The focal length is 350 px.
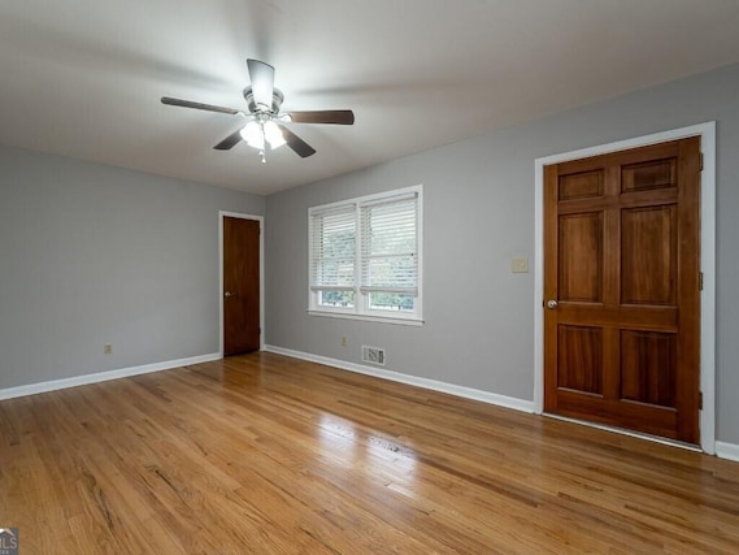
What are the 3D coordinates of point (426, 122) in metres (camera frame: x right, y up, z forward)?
(0.49, 1.36, 3.09)

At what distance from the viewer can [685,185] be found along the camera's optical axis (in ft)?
8.25

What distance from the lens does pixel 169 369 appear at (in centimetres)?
441

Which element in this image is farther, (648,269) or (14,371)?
(14,371)

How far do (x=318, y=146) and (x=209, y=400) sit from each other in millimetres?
2757

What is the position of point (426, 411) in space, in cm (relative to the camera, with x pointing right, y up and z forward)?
(50, -119, 313)

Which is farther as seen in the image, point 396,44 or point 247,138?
point 247,138

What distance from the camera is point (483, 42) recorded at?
6.71 ft

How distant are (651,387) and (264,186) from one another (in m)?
4.86

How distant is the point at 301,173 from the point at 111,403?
10.8ft

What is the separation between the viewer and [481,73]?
2.36m

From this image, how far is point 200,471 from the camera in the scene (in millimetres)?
2105

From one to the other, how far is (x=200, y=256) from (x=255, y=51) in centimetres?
344

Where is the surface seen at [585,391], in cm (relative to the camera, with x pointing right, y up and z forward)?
(173, -92, 292)

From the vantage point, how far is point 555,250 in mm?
3028

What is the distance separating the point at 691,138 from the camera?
2507mm

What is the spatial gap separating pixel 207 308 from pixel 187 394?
1683 millimetres

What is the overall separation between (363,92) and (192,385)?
342 cm

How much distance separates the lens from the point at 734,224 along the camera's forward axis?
7.79 ft

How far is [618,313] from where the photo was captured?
277 centimetres

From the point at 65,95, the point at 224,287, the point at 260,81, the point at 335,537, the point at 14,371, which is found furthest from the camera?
the point at 224,287

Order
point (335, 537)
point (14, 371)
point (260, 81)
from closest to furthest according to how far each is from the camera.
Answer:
point (335, 537) → point (260, 81) → point (14, 371)

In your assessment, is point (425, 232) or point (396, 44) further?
point (425, 232)
